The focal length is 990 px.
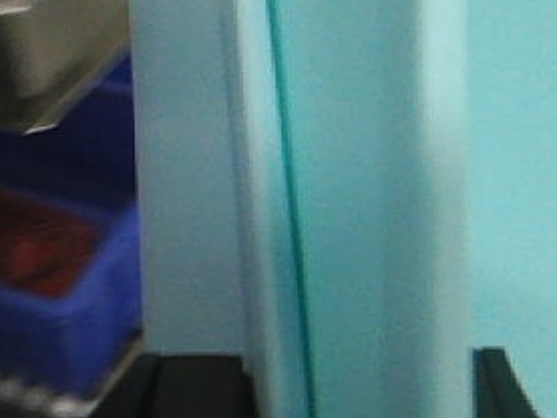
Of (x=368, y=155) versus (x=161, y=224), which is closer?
(x=368, y=155)

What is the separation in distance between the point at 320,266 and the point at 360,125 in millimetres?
15

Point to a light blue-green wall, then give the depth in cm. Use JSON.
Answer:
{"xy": [346, 89], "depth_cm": 10.0}

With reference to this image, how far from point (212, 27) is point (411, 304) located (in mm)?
62

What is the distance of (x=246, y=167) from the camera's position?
4.42 inches

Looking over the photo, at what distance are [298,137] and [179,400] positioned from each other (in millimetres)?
30

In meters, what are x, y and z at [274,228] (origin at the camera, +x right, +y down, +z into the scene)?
(0.000, 0.002, 0.106)

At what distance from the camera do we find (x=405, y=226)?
3.51 inches

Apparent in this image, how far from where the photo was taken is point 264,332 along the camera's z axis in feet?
0.343

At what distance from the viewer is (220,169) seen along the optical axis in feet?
0.436

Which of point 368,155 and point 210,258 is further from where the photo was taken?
point 210,258

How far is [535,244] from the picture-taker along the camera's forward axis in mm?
221

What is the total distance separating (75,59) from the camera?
2.273ft

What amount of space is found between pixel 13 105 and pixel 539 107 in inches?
19.71

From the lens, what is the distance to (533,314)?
0.224 metres

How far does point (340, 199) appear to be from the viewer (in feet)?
0.329

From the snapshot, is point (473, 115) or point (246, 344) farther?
point (473, 115)

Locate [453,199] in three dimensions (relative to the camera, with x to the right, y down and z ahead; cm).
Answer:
(1.5, -0.1, 8.6)
